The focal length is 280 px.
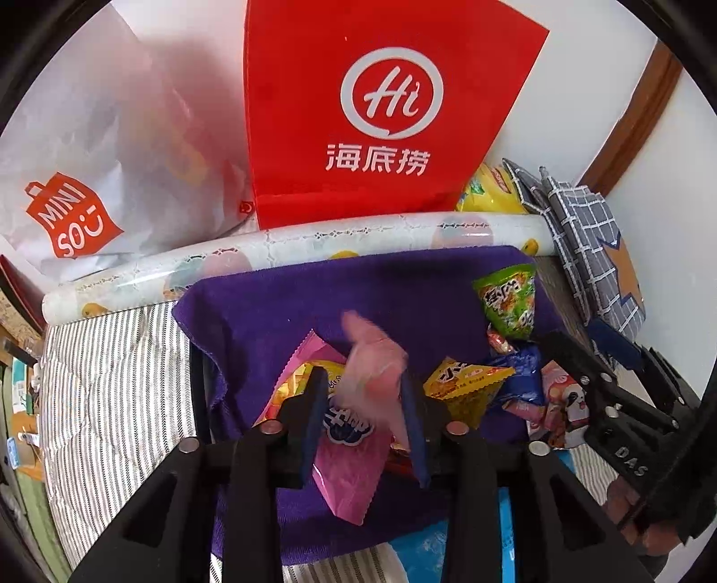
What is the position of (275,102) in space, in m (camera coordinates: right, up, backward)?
(-0.064, 0.147, -0.153)

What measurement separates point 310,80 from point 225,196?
0.471ft

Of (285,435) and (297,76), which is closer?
(285,435)

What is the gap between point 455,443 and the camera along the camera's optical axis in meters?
0.069

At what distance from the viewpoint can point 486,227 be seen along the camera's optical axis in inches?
10.77

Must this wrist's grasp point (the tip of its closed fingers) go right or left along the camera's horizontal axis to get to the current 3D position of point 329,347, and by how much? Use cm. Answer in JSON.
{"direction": "left", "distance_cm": 2.5}

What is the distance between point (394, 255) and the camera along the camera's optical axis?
0.784 feet

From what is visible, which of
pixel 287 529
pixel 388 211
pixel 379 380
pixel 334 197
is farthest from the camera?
pixel 388 211

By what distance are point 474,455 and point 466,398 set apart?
3.46 inches

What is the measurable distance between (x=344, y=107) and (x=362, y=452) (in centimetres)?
23.4

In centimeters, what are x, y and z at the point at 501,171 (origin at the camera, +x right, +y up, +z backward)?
(21.7, 21.0, -35.9)

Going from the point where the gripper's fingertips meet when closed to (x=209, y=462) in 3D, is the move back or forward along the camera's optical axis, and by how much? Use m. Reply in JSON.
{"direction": "back", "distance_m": 0.068}

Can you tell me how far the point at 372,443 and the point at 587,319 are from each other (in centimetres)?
33.1

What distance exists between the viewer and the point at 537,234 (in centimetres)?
30.4

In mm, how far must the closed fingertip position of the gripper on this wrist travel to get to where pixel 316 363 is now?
43

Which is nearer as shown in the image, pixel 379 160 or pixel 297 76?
pixel 297 76

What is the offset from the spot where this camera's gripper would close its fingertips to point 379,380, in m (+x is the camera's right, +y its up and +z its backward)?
(0.007, 0.004, 0.022)

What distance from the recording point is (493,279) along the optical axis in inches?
10.01

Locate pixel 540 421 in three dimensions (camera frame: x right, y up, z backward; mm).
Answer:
(146, -96, -180)

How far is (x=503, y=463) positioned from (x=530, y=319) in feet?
0.641

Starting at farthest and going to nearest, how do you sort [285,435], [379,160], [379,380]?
[379,160] > [379,380] > [285,435]

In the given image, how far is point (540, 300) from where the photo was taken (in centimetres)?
25.7

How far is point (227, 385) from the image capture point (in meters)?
0.170

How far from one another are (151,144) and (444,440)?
23.9cm

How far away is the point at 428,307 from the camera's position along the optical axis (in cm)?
25.0

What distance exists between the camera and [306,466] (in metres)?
0.068

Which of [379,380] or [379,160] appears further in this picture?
[379,160]
